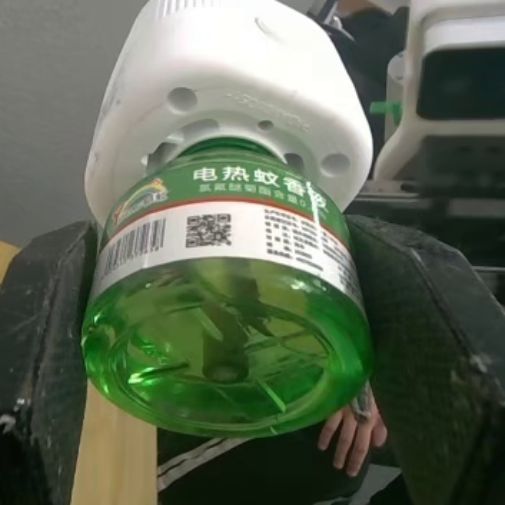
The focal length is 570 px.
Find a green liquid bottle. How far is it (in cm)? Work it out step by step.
Pixel: (226, 329)
Endpoints: (85, 318), (352, 265)
Size in the image = sqrt((352 - 85)^2 + (318 - 265)^2) = 272 px
True size ≈ 3.8 cm
Distance from the camera = focal length * true size / size in the image = 570 * 3.8 / 272 = 8.0 cm
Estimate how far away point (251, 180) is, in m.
0.081
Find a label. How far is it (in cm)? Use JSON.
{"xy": [258, 211], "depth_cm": 7.7}
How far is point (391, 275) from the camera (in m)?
0.077
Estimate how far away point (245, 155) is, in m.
0.087
